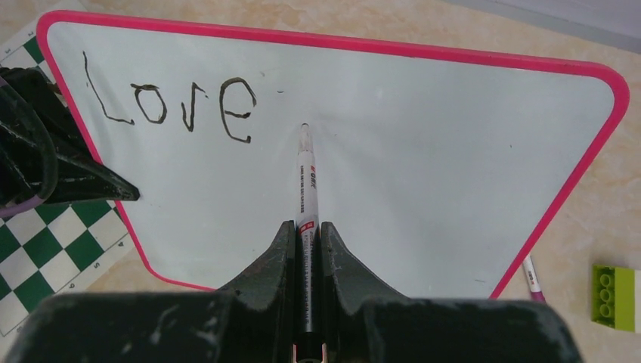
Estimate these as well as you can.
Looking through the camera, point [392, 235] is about 27.7 centimetres away.
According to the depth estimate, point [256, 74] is 19.7 centimetres from the camera.
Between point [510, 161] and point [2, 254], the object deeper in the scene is point [2, 254].
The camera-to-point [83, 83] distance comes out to 22.0 centimetres.
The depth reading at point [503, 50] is 41.6 centimetres.
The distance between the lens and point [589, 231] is 37.8 centimetres.
